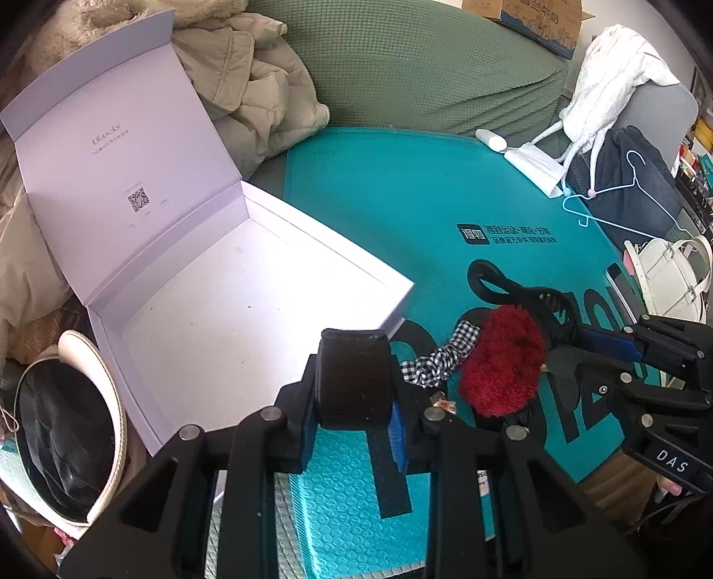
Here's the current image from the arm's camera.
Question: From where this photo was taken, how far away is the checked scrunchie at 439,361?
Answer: Approximately 20.4 centimetres

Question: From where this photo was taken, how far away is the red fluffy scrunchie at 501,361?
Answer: Approximately 17.9 centimetres

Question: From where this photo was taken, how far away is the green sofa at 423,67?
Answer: Approximately 43.0 centimetres

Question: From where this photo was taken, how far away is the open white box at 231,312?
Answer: Approximately 24.4 centimetres

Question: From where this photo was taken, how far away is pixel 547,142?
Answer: Approximately 56.4 centimetres

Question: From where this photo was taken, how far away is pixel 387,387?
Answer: Approximately 9.0 centimetres

